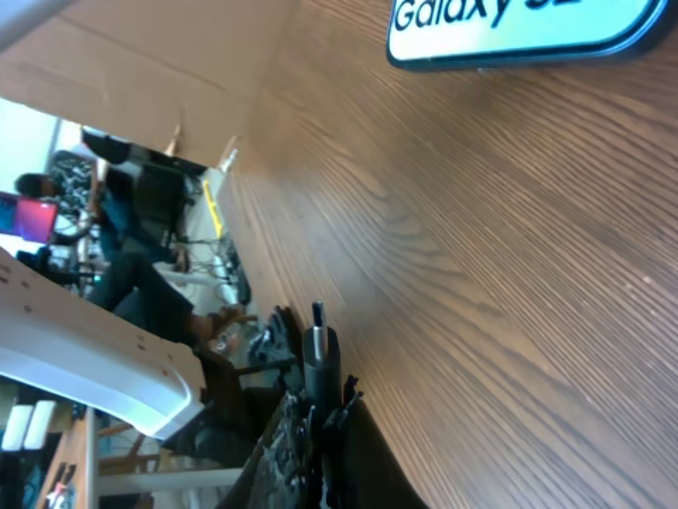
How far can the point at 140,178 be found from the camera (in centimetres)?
358.6

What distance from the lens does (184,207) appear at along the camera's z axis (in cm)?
375.5

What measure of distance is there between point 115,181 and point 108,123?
311.2 cm

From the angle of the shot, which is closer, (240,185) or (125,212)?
(240,185)

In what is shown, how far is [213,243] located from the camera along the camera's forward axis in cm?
320.6

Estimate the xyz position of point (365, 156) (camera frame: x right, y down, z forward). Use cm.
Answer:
(3.0, -11.3, 53.0)

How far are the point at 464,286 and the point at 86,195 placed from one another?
3.85 m

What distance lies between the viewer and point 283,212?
26.34 inches

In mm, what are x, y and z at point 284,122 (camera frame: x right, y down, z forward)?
(-87, -211, 731)

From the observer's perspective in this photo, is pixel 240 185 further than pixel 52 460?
No

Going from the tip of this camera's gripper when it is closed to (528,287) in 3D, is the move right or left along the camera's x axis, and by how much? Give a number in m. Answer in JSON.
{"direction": "right", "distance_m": 0.138}

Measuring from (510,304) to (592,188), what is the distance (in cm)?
9.8

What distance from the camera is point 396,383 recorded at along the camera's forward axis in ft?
1.36

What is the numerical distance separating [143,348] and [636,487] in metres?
0.33

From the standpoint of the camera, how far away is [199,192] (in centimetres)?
364.3

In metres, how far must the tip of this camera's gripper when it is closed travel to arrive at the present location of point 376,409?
0.35

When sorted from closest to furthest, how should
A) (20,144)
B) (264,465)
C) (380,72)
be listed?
(264,465) → (380,72) → (20,144)

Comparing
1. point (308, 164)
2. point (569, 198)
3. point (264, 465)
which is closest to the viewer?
point (264, 465)

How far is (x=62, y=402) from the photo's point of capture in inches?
68.17

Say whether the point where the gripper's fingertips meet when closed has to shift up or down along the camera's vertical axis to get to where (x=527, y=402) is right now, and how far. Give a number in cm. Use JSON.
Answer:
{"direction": "down", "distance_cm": 6.7}

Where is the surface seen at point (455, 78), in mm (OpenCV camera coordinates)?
(111, -168, 435)

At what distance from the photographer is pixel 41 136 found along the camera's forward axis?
11.533 ft

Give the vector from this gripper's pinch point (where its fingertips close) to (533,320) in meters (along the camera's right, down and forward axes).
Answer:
(0.137, 0.012, 0.227)

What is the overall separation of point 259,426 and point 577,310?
281 millimetres

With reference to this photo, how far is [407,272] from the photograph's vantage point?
1.423 ft

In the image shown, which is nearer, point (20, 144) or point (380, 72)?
point (380, 72)

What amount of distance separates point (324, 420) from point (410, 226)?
0.37 meters
